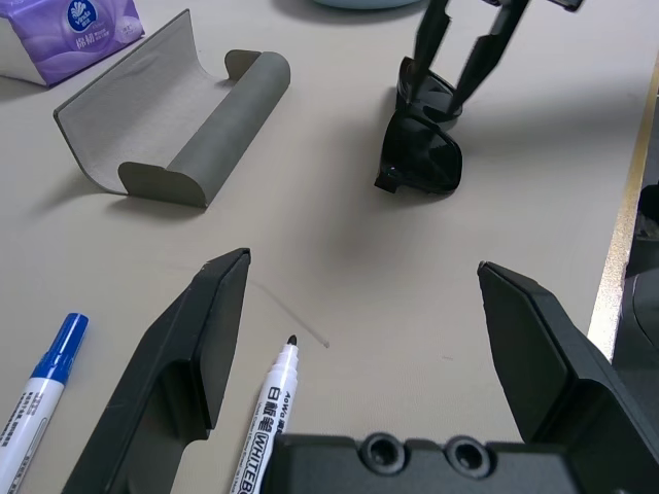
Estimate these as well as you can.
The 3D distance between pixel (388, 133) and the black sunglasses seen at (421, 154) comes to 0.025 m.
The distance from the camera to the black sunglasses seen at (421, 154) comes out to 0.256 m.
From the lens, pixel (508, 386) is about 0.102 m away.
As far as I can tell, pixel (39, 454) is 0.166 m from the camera.
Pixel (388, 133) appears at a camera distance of 0.257 m.
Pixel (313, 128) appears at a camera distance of 0.307 m.
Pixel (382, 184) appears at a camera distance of 0.245 m.
